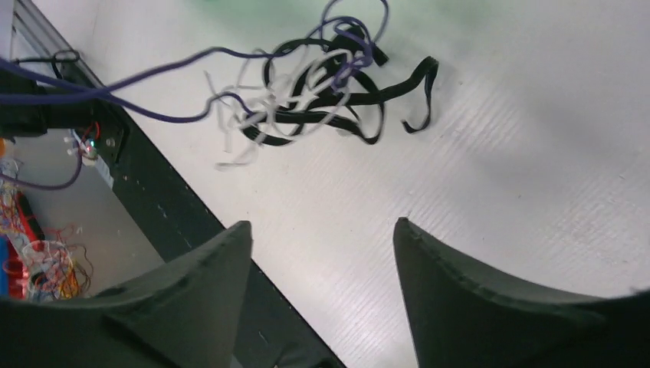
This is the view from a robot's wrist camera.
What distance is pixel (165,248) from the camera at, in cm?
46.8 cm or so.

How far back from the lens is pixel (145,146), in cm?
The camera is 45.9 cm from pixel (145,146).

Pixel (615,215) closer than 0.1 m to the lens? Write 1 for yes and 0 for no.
0

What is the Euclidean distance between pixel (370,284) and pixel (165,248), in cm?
The distance is about 31.5 cm.

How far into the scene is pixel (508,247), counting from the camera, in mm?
Looks like 241 mm.

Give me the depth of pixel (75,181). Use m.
The depth is 0.585 m.

